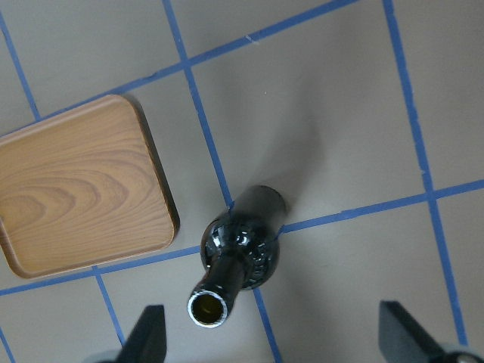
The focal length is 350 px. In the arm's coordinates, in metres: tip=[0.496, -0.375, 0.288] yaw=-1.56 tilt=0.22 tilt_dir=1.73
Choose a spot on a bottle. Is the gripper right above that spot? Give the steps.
Bottle: pixel (239, 247)
Going straight down, the gripper lands at: (305, 193)
Offset right in the image ≈ -0.046 m
Offset up in the image ≈ -0.018 m
Image right, in the arm's axes = (cos(yaw), sin(yaw)) = (cos(-1.56), sin(-1.56)) = (0.011, -1.000)
Image up, in the arm's axes = (-sin(yaw), cos(yaw)) = (1.000, 0.011)
Move = offset right × image right + offset up × image up = -0.046 × (0.011, -1.000) + (-0.018) × (1.000, 0.011) = (-0.019, 0.046) m
Goal = tip + move = (0.496, -0.375) + (-0.019, 0.046) = (0.477, -0.329) m
Length of the move = √((-0.019)² + 0.046²) = 0.050 m
Lined up (within 0.02 m)? 0.050 ≥ 0.02, so no
